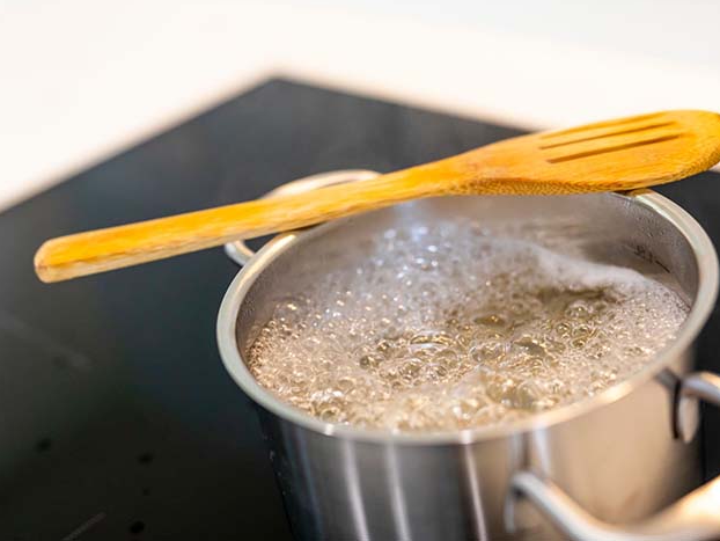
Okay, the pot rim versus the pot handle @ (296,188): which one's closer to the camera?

the pot rim

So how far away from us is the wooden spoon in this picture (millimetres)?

~643 mm

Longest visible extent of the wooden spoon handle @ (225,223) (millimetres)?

~174 mm

